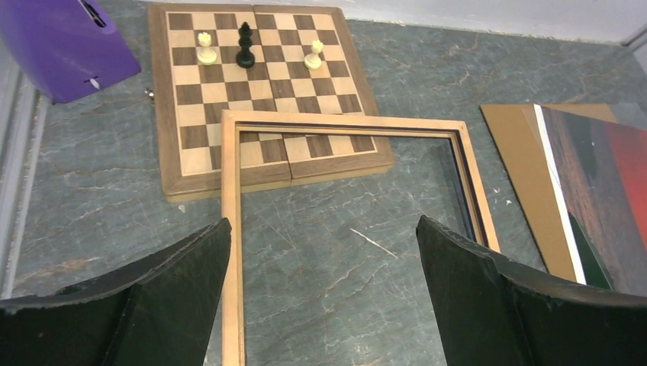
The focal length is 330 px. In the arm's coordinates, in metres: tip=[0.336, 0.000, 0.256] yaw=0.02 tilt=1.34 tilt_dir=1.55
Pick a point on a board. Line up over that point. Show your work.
Board: pixel (286, 159)
Going straight down, the gripper lands at: (281, 297)
Offset right in the picture ≈ -0.006 m
Offset up in the picture ≈ 0.156 m
Picture right, in the arm's axes = (cos(yaw), sin(yaw)) = (cos(0.02), sin(0.02)) = (1.000, 0.020)
Picture up, in the arm's axes = (-sin(yaw), cos(yaw)) = (-0.020, 1.000)
Move = offset right × picture right + offset up × picture up = -0.006 × (1.000, 0.020) + 0.156 × (-0.020, 1.000) = (-0.009, 0.156) m
Target = tip + move = (0.336, 0.000) + (-0.009, 0.156) = (0.327, 0.156) m
Distance to move = √((-0.009)² + 0.156²) = 0.156 m
Lined up before moving (within 0.02 m)? 0.156 ≥ 0.02, so no
